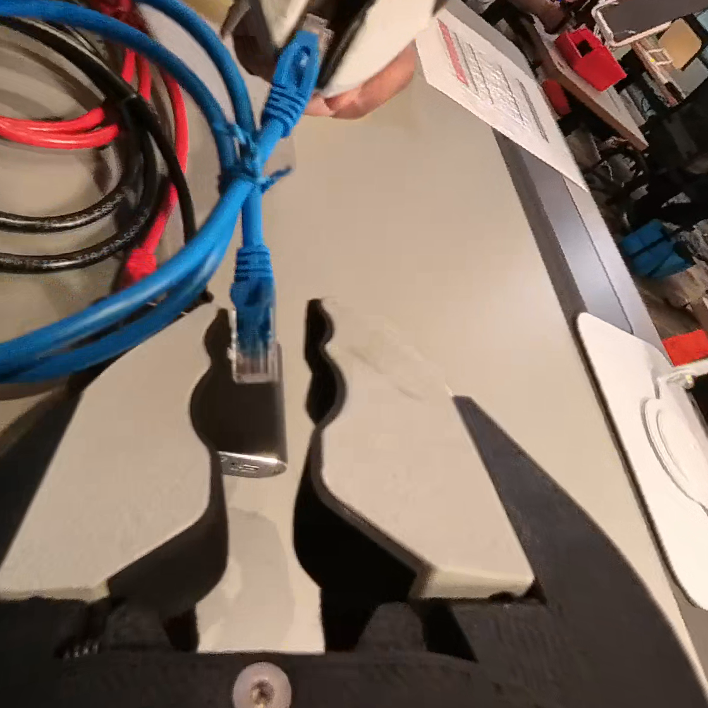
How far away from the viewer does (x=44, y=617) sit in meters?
0.056

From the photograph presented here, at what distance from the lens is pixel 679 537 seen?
1.300ft

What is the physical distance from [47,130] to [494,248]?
335mm

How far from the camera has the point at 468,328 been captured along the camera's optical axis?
0.347 metres

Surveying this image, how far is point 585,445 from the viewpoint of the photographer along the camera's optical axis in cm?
37.7

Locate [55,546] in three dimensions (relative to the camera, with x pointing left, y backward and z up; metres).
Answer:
(0.040, -0.063, -0.026)

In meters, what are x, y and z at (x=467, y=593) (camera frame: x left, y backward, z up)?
(-0.013, -0.067, -0.030)

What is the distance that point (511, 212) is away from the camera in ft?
1.610

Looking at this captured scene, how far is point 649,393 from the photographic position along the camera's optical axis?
48.6cm

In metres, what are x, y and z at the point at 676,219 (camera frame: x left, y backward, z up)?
(-2.241, -4.069, 0.978)

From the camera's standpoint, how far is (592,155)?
4803mm

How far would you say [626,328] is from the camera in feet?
1.768

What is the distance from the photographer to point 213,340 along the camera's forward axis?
4.35 inches

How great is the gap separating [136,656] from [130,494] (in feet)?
0.085
